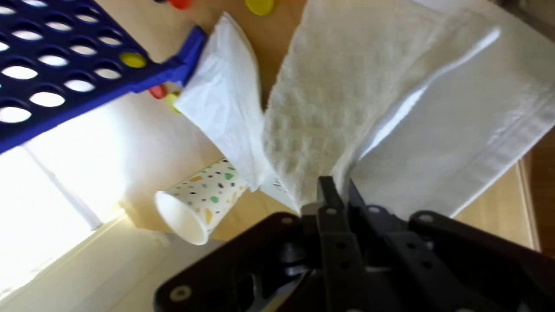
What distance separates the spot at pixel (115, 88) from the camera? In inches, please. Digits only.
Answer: 13.0
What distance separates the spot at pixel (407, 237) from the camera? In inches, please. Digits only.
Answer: 4.0
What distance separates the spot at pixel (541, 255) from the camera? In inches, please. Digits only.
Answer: 3.9
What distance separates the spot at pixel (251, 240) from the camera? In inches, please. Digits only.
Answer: 4.2
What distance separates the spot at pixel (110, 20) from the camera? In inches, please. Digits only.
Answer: 14.1
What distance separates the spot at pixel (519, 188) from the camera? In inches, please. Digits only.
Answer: 10.4
